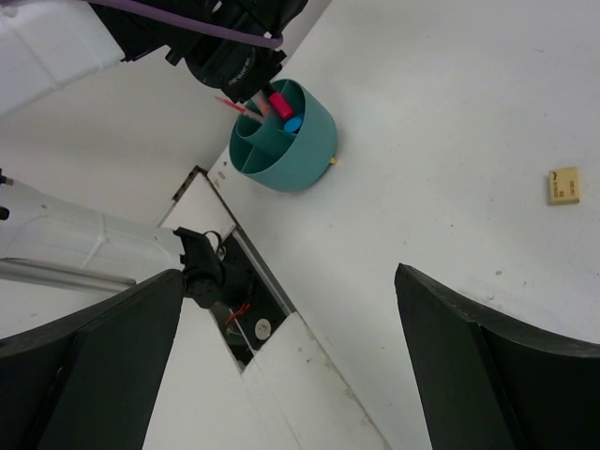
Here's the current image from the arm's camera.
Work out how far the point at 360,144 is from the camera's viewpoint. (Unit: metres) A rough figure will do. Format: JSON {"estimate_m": 0.52}
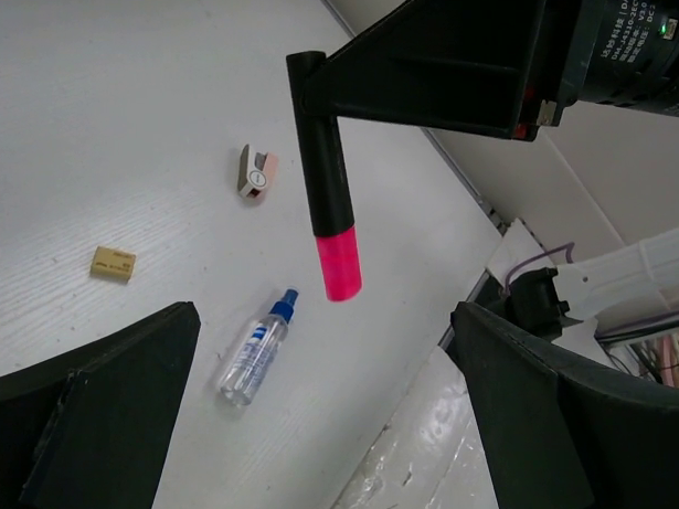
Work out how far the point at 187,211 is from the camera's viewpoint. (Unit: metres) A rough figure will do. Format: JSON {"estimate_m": 0.45}
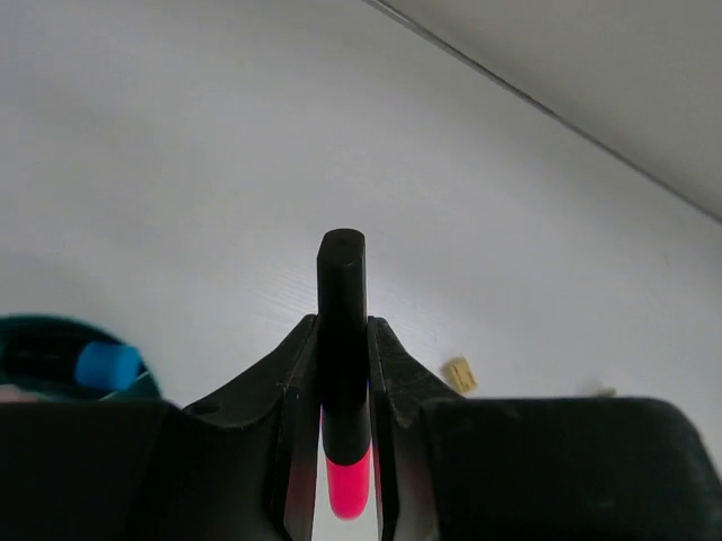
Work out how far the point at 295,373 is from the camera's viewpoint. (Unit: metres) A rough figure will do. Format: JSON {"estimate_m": 0.09}
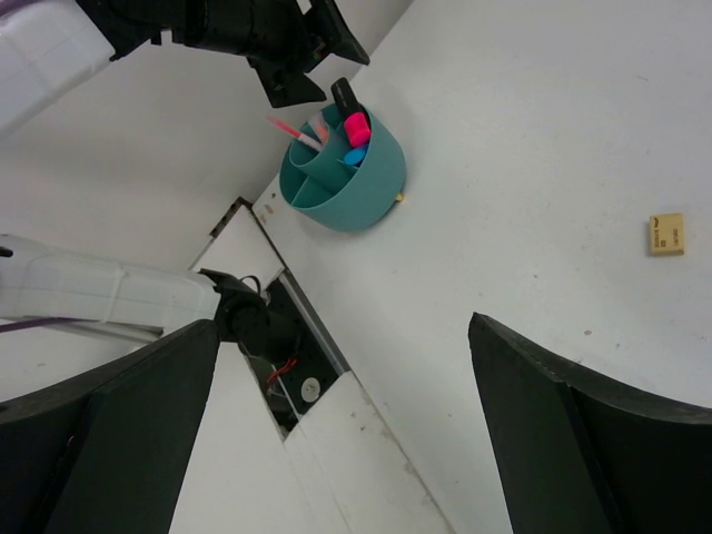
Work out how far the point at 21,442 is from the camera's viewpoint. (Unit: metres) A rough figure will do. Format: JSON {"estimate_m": 0.06}
